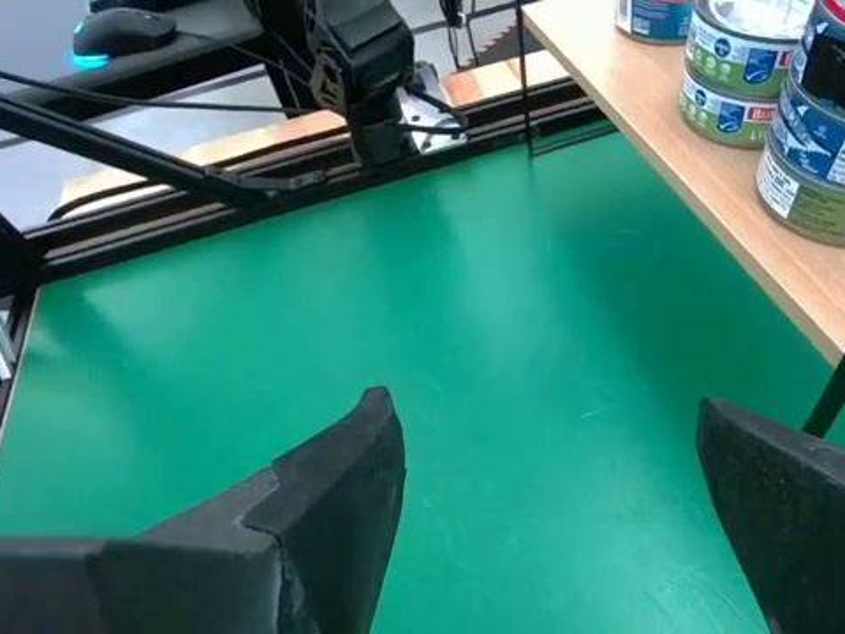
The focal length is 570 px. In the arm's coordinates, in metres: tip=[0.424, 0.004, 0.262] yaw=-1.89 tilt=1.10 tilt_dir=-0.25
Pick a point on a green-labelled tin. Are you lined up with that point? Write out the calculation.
Green-labelled tin: pixel (842, 217)
Spot straight below the gripper: below the image
Gap right in the image ≈ 0.136 m
Gap up in the image ≈ 0.153 m
Image right, in the arm's axes = (cos(yaw), sin(yaw)) = (cos(-1.89), sin(-1.89)) = (-0.314, -0.949)
Image up, in the arm's axes = (-sin(yaw), cos(yaw)) = (0.949, -0.314)
Move = gap right × image right + gap up × image up = 0.136 × (-0.314, -0.949) + 0.153 × (0.949, -0.314) = (0.102, -0.177) m
Target = tip + move = (0.424, 0.004) + (0.102, -0.177) = (0.526, -0.173) m
Distance to move = √(0.102² + (-0.177)²) = 0.204 m
Lined up (within 0.02 m)? 0.204 ≥ 0.02, so no
